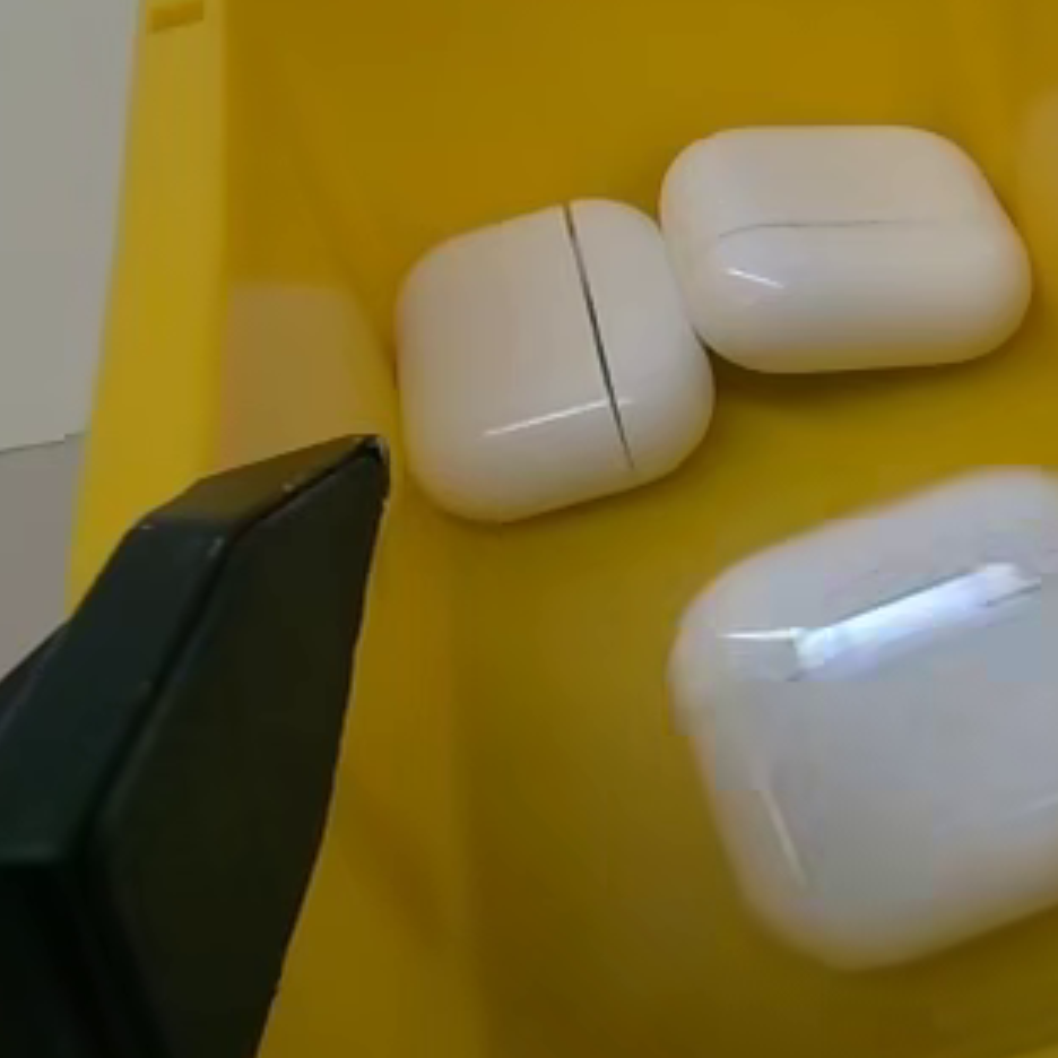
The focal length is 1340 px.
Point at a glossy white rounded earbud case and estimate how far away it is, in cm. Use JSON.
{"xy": [937, 713], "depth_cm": 14.1}
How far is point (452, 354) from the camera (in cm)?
18.5
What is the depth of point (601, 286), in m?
0.186
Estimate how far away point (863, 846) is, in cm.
13.6
